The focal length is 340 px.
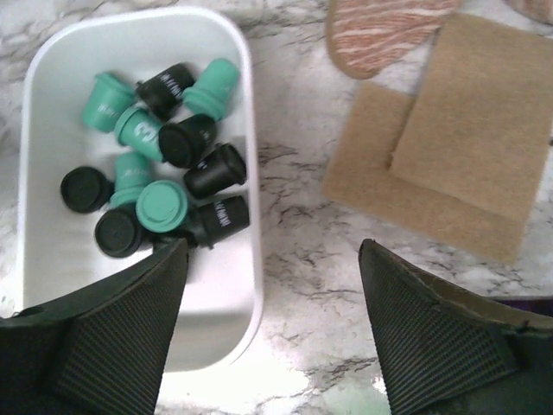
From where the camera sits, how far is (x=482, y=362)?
60mm

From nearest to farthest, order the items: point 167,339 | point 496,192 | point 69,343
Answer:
point 69,343
point 167,339
point 496,192

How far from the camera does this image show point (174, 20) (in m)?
0.239

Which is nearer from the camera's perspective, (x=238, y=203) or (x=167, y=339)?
(x=167, y=339)

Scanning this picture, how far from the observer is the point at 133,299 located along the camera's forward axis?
0.303 feet

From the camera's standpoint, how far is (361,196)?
0.848 feet

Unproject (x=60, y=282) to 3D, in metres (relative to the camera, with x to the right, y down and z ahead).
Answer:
(-0.161, 0.054, 0.248)

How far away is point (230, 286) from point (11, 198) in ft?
0.717

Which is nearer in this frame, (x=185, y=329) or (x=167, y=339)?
(x=167, y=339)

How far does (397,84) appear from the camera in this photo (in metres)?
0.277

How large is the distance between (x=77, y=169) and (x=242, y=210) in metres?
0.125

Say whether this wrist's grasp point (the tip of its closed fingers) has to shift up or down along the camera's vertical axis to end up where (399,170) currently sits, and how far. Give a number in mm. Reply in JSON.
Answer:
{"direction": "up", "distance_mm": 46}

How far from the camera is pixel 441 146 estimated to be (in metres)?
0.246

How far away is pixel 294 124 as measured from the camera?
28.1cm

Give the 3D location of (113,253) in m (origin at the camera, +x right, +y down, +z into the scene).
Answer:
(-0.117, 0.031, 0.239)

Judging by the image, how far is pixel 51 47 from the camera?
0.240m

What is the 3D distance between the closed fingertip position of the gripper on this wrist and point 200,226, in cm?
10.6

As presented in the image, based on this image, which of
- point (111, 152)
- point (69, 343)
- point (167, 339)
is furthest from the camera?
point (111, 152)

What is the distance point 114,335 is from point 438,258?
239 millimetres

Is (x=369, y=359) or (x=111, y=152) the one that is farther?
(x=111, y=152)

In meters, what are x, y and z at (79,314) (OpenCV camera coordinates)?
(-0.043, 0.023, 0.073)

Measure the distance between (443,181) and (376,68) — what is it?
0.105m

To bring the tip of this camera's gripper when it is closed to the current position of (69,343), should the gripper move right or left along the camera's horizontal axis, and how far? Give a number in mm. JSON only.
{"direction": "left", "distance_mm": 34}

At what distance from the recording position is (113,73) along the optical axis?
28.2 centimetres

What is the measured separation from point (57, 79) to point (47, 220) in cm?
10.7

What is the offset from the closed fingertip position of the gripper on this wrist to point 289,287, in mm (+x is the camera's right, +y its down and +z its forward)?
(14, 43, 117)
